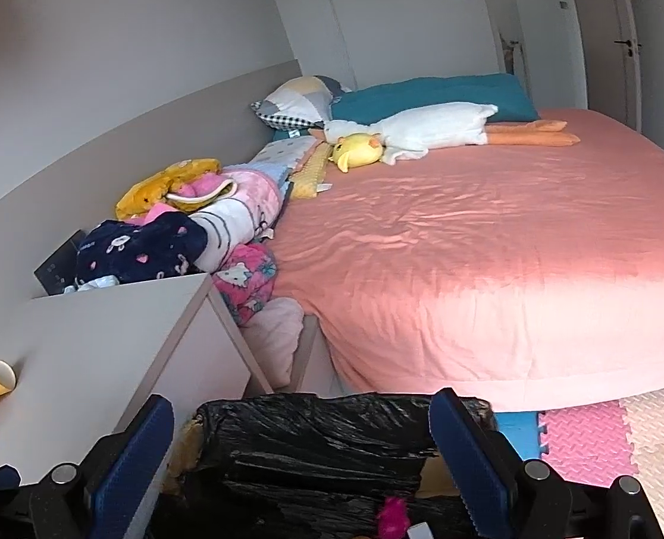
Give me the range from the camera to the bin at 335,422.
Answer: 0.34 meters or so.
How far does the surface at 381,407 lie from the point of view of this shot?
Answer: Depth: 0.32 meters.
